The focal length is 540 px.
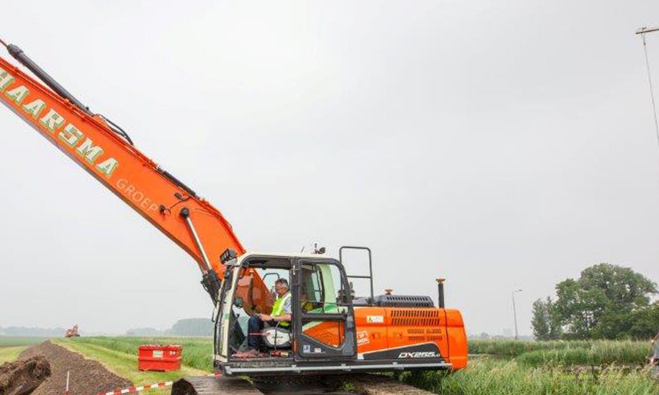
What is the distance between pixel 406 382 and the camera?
9.08m

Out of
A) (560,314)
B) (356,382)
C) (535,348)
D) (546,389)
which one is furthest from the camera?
(560,314)

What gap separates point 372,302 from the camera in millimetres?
8516

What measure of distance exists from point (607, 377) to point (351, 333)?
3.24 meters

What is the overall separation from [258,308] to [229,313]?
0.98 m

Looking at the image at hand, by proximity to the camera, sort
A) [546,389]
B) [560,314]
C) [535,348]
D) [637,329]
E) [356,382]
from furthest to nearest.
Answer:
1. [560,314]
2. [637,329]
3. [535,348]
4. [356,382]
5. [546,389]

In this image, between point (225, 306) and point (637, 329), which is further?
point (637, 329)

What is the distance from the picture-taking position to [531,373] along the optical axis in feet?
25.7

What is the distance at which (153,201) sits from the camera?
28.5 ft

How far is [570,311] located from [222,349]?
76492 mm

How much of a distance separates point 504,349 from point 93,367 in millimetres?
26621

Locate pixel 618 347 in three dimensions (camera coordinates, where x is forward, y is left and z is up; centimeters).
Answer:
(2566, -1305, -689)

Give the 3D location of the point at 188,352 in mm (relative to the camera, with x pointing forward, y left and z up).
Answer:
(25772, 6982, -7661)

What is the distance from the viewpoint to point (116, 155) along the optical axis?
8631mm

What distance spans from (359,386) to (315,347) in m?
1.13

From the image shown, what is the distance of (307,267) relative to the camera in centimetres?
801

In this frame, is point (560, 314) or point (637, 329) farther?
point (560, 314)

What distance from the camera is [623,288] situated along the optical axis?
76.3 metres

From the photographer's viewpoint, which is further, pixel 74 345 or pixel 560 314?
pixel 560 314

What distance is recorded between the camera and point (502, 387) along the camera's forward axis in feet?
24.7

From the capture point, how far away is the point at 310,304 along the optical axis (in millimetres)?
7761

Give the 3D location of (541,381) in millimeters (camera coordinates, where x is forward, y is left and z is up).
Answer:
(7090, -2683, -2367)

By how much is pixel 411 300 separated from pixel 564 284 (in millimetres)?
74609
